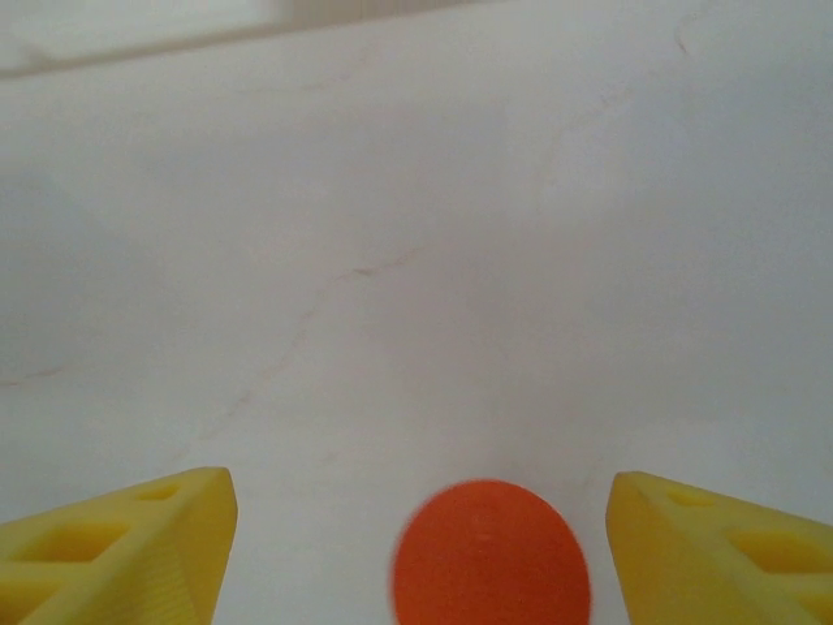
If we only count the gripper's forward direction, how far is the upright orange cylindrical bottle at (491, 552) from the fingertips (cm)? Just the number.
1.7

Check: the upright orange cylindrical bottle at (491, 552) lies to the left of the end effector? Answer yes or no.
no

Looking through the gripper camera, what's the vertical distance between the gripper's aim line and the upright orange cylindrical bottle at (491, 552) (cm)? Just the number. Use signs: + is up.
-3.7

